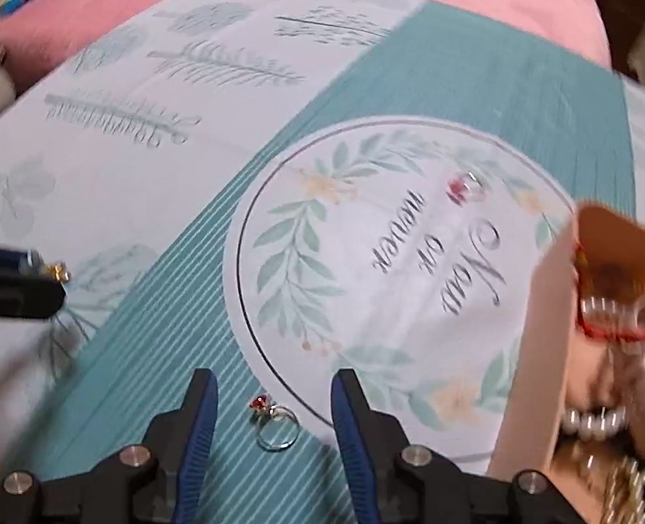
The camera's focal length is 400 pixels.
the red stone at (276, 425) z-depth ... 5.7 inches
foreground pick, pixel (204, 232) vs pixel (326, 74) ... Pixel (204, 232)
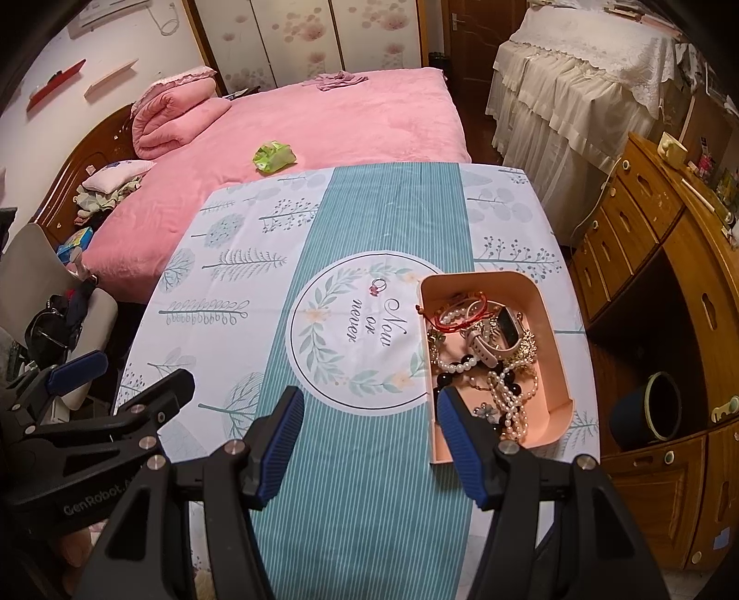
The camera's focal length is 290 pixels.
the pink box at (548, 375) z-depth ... 9.4 inches
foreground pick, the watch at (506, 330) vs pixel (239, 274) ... The watch at (506, 330)
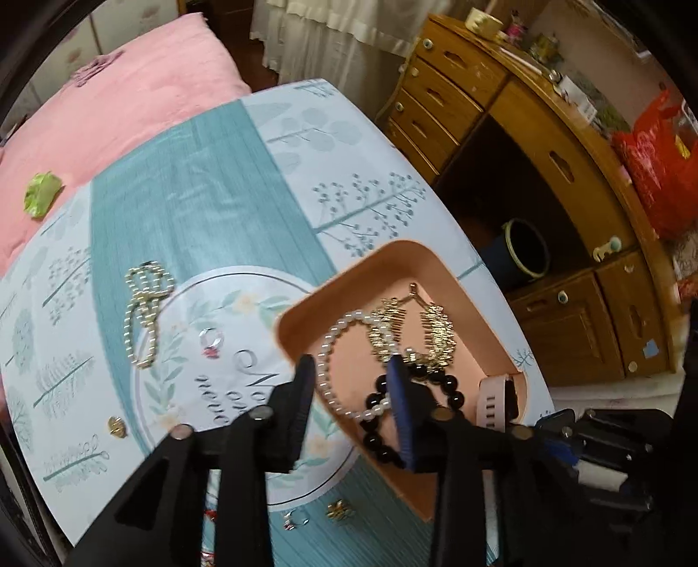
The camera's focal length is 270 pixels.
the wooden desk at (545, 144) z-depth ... 17.0 inches
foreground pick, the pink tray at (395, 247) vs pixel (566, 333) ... The pink tray at (395, 247)
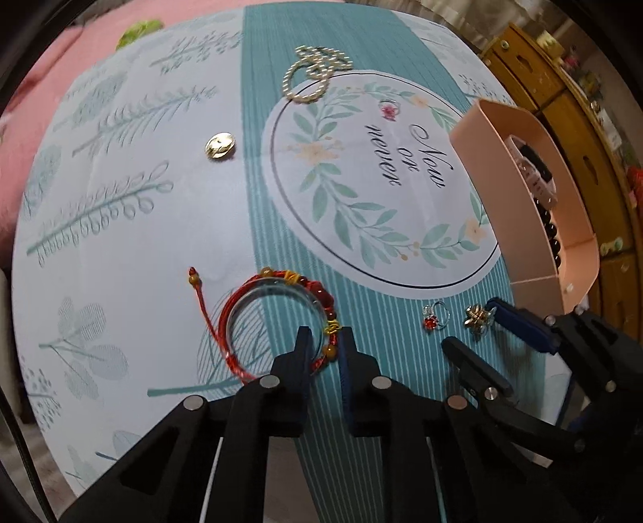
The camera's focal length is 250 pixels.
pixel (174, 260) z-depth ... 5.0 inches
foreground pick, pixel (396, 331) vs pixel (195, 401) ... Pixel (195, 401)
